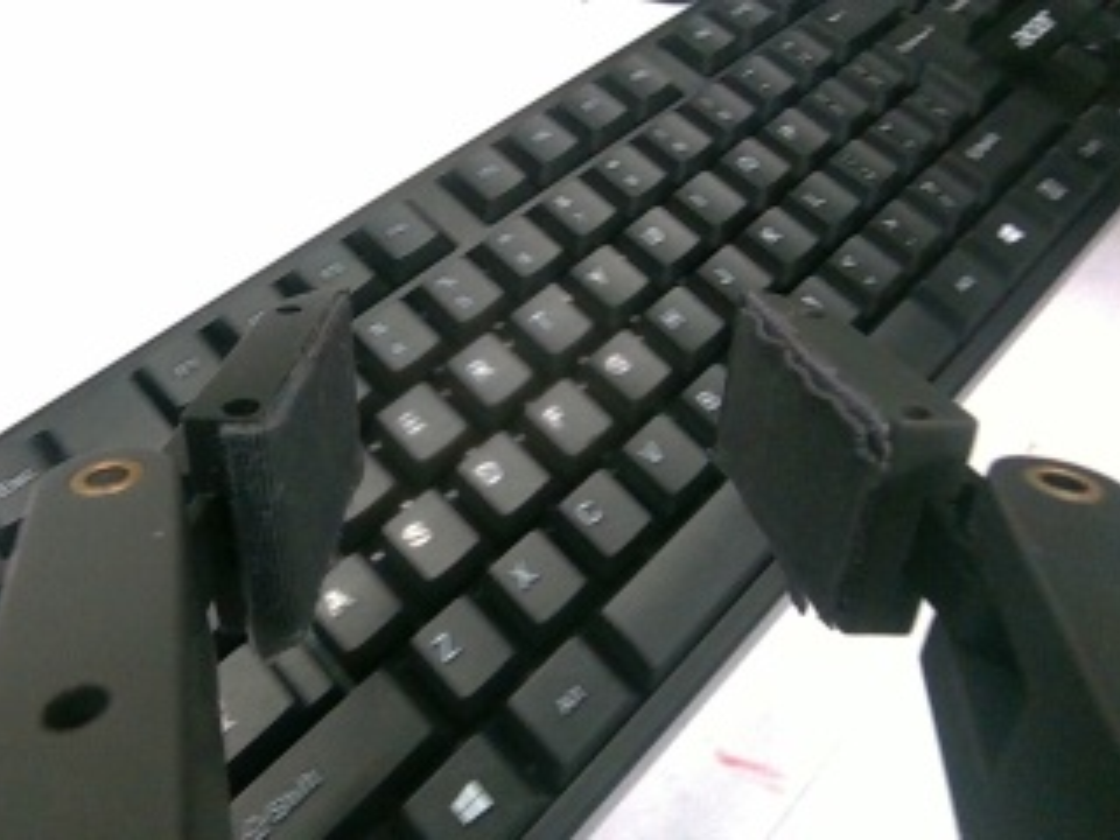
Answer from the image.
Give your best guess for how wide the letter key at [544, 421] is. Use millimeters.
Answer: 15 millimeters.
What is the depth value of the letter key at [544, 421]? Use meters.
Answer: 0.156 meters.
